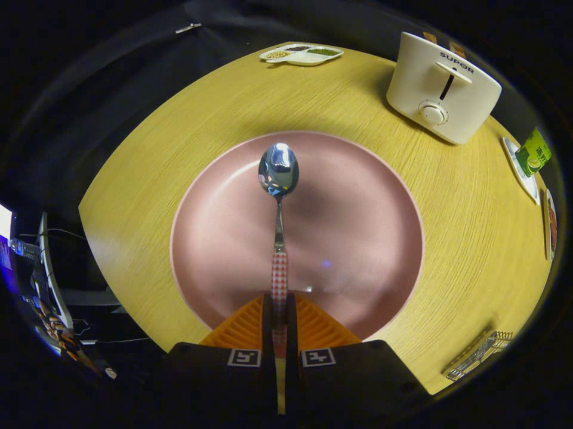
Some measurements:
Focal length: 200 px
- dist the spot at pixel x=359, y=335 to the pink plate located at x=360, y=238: 3.5 in.
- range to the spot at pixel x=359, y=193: 6.4 in.
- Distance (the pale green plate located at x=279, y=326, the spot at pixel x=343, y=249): Not in frame.
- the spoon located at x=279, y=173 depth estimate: 6.0 in.
